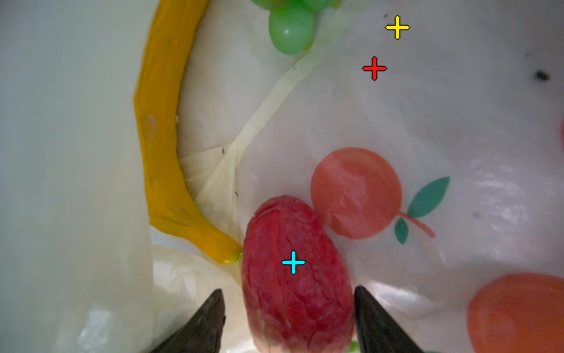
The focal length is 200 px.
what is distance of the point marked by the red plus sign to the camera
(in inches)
3.3 in
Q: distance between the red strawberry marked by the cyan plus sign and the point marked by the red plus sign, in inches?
3.3 in
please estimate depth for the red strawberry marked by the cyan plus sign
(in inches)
3.2 in
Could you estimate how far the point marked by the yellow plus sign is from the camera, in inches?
3.1 in
